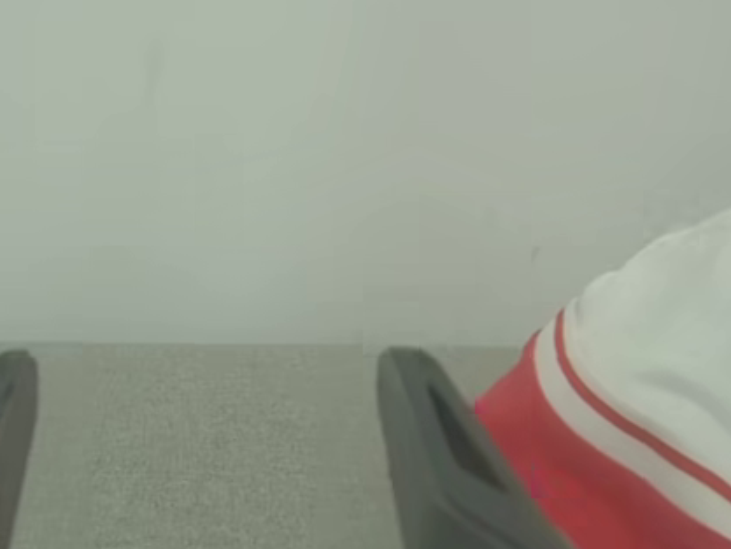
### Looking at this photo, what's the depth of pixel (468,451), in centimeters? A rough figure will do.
10 cm

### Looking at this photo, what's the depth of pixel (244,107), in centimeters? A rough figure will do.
57 cm

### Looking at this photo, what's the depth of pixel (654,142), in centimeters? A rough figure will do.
65 cm

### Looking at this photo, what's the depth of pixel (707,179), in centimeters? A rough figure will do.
67 cm

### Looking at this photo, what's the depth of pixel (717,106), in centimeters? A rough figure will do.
65 cm

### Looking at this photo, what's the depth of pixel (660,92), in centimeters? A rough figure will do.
63 cm

